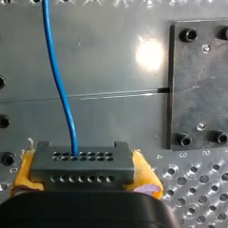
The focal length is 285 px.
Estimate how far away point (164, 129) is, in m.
0.233
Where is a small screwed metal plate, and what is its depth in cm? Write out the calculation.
Pixel: (203, 83)
Edge pixels: (198, 150), (205, 19)
Apparent size = √((205 - 198)² + (150 - 19)²) = 131 px
Real size ≈ 10.0 cm
Depth = focal length × real size / apparent size = 285 × 10.0 / 131 = 21.8 cm
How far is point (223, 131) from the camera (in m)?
0.232
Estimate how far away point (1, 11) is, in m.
0.197
